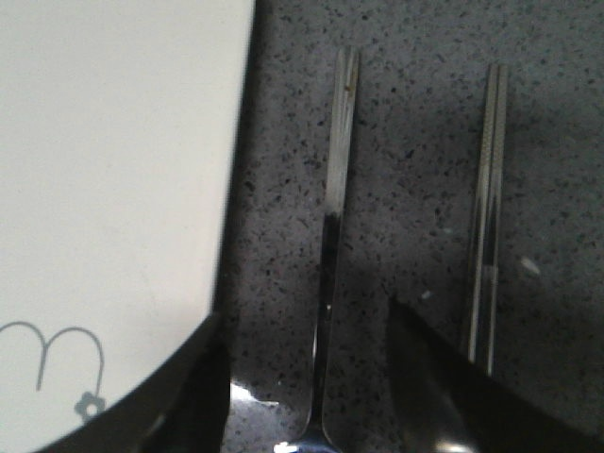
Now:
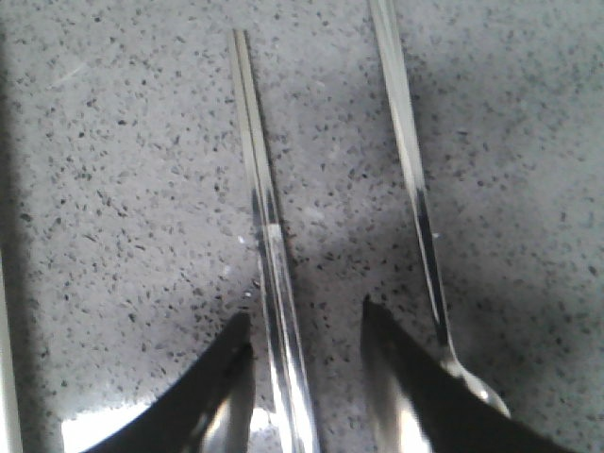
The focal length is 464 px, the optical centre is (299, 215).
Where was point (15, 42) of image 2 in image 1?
[281, 18]
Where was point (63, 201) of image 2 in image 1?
[288, 181]
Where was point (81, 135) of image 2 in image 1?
[320, 124]
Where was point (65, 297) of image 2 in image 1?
[267, 272]
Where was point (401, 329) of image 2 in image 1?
on the gripper
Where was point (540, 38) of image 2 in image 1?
out of view
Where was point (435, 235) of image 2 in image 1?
out of view
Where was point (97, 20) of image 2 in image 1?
[364, 18]
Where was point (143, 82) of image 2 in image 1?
[393, 90]
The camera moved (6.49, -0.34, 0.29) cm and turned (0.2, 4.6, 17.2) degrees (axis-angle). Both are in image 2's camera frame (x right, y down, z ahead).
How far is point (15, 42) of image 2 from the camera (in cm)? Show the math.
In image 1: (281, 18)
Lens distortion: small
Corrected for the turn = (281, 18) rotated by (-0.2, -4.6, -17.2) degrees = (186, 38)
Disparity in x = 186 - 15 = 171 px
Pixels from centre = 186 - 299 = -113 px
Depth = (focal length * move right - pixels from centre * move ahead) / disparity = (464 * 6.49 - (-113) * 0.29) / 171 = (3011.36 - (-32.77)) / 171 = 3044.13 / 171 = 17.8 cm
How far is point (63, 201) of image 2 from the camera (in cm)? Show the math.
In image 1: (288, 181)
Lens distortion: small
Corrected for the turn = (288, 181) rotated by (-0.2, -4.6, -17.2) degrees = (242, 193)
Disparity in x = 242 - 63 = 179 px
Pixels from centre = 242 - 299 = -57 px
Depth = (focal length * move right - pixels from centre * move ahead) / disparity = (464 * 6.49 - (-57) * 0.29) / 179 = (3011.36 - (-16.53)) / 179 = 3027.89 / 179 = 16.9 cm
